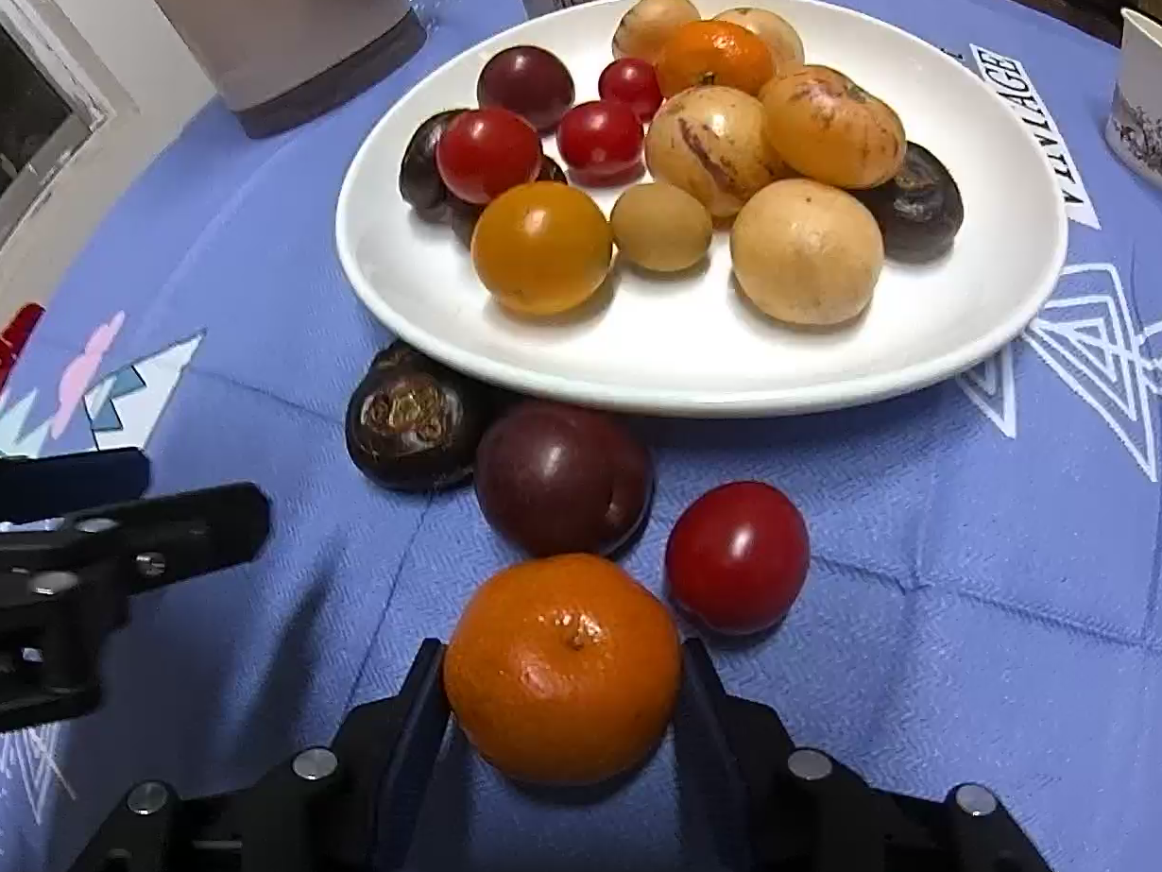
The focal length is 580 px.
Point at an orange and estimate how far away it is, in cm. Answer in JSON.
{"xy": [560, 666], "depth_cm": 10.0}
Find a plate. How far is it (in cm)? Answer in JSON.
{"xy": [687, 347], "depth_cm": 15.1}
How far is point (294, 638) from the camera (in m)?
0.158
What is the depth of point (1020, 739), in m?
0.101
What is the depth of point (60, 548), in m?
0.070
